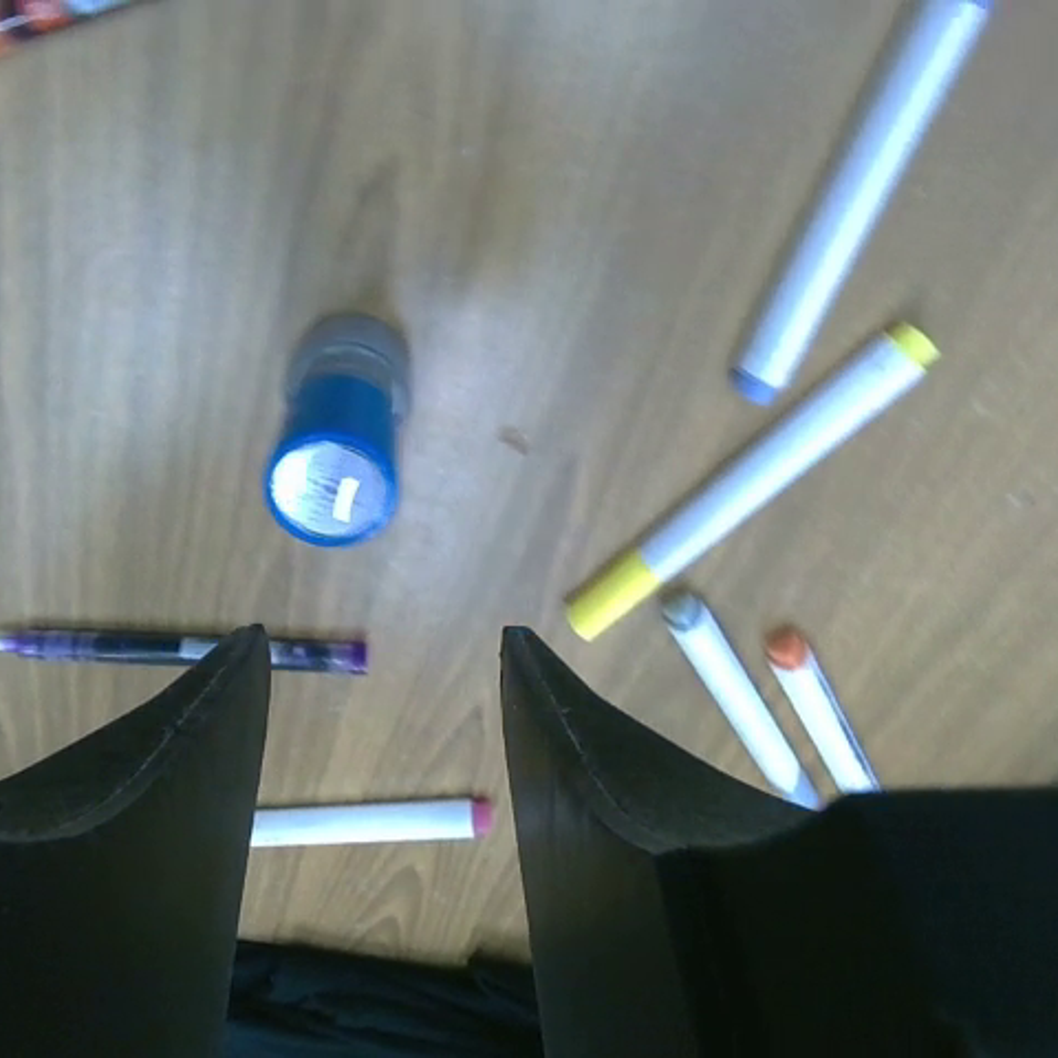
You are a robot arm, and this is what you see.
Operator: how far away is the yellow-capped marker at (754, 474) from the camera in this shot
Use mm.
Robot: about 237 millimeters
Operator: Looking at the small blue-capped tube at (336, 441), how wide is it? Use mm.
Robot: about 24 millimeters
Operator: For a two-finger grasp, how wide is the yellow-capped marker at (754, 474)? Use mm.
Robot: about 16 millimeters
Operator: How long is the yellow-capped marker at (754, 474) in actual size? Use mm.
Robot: about 123 millimeters
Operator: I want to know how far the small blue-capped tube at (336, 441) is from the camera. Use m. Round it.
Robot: about 0.17 meters
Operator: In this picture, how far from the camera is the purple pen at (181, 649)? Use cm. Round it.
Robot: about 27 centimeters
